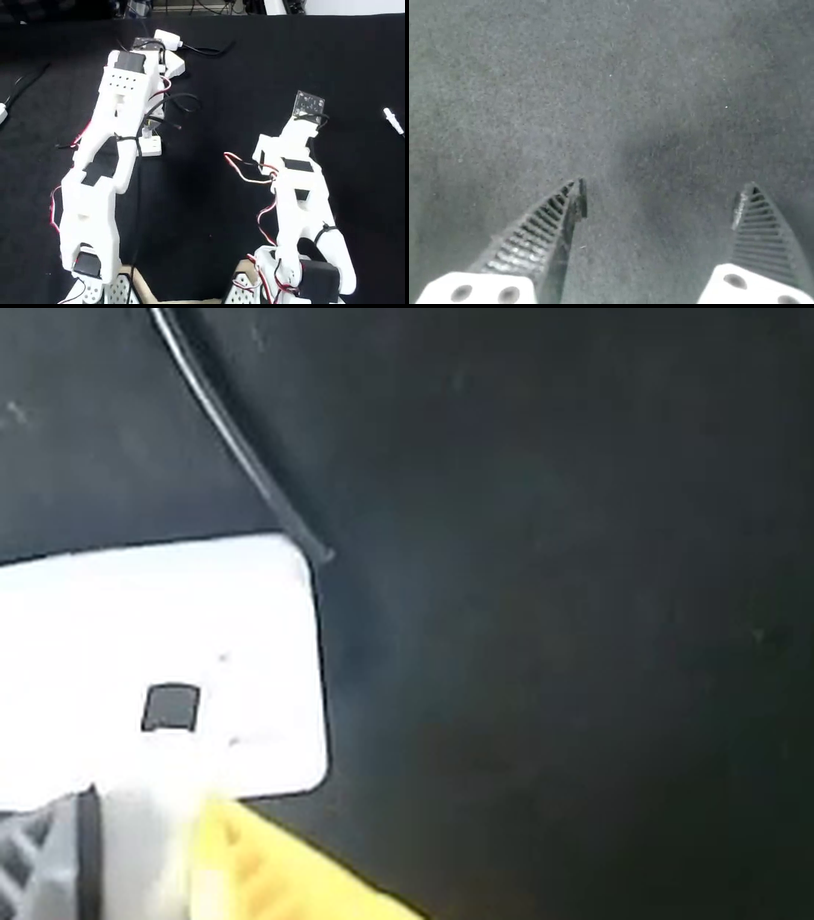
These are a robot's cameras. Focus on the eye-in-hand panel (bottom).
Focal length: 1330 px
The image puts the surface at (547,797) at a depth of 19.8 cm.
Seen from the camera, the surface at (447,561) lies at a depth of 18.0 cm.
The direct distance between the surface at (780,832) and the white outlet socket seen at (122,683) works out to 10.1 cm.
